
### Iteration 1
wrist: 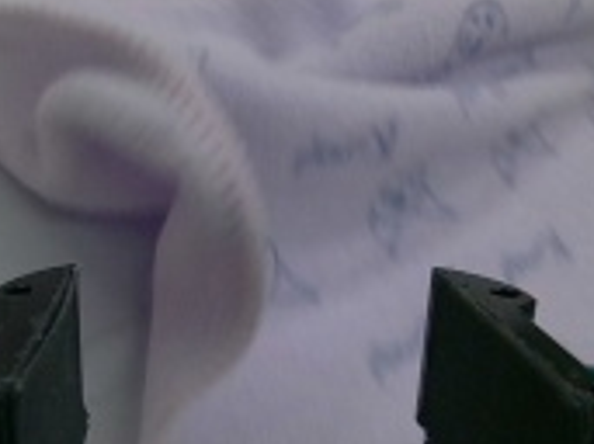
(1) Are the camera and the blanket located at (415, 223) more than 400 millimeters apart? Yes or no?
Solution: no
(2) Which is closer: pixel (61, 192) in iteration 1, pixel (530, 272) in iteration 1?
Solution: pixel (61, 192) in iteration 1
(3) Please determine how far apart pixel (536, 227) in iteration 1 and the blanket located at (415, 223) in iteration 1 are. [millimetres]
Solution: 40

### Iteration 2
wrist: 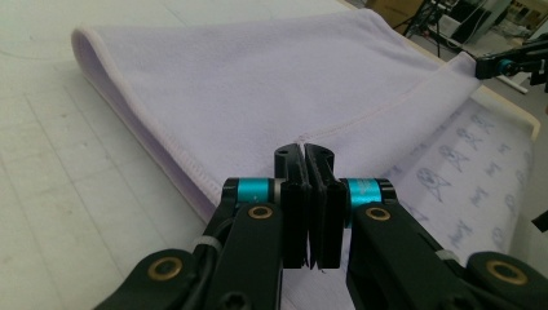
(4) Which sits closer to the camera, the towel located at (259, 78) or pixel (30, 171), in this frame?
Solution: pixel (30, 171)
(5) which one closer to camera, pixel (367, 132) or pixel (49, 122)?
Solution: pixel (49, 122)
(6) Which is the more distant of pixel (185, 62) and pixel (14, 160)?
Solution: pixel (185, 62)
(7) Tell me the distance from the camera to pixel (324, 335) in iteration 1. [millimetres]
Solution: 166

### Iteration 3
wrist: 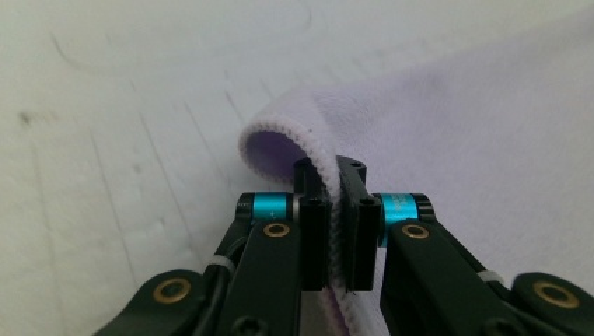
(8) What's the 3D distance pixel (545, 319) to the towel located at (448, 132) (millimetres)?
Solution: 122
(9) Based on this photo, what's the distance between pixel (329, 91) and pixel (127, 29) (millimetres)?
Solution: 114
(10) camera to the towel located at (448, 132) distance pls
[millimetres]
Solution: 158

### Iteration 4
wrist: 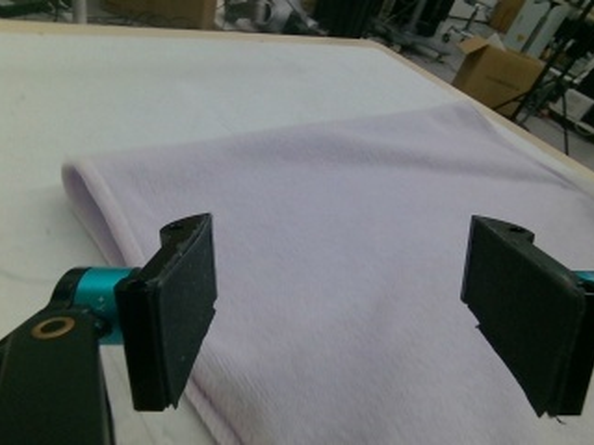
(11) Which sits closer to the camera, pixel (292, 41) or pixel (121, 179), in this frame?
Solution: pixel (121, 179)
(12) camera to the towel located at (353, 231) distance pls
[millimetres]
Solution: 225
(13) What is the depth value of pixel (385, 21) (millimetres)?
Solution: 3118

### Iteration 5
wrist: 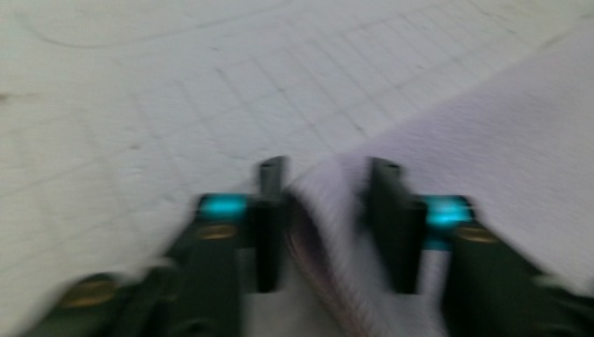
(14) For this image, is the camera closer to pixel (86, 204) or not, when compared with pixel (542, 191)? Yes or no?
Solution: yes
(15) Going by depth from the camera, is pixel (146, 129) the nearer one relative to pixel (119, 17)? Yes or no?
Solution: yes
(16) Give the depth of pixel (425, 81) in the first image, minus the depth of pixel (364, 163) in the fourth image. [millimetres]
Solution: -54
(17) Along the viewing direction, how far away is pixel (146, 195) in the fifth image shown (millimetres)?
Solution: 104
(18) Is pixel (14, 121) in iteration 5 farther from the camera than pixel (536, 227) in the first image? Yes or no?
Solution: no
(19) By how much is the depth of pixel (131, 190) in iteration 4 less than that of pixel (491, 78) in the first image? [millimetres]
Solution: 52
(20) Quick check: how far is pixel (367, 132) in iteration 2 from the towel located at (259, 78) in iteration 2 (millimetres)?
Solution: 96
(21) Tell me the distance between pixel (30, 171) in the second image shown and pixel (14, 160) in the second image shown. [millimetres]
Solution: 10
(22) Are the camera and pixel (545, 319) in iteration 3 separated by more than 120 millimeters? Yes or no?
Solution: no
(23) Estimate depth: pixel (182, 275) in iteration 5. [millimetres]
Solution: 54
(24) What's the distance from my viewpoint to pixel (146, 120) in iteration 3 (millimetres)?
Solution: 131
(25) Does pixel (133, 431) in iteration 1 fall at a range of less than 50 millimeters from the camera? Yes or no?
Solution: no
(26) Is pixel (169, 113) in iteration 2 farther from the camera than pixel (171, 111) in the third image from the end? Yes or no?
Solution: yes
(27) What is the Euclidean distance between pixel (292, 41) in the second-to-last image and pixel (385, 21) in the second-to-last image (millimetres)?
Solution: 3072
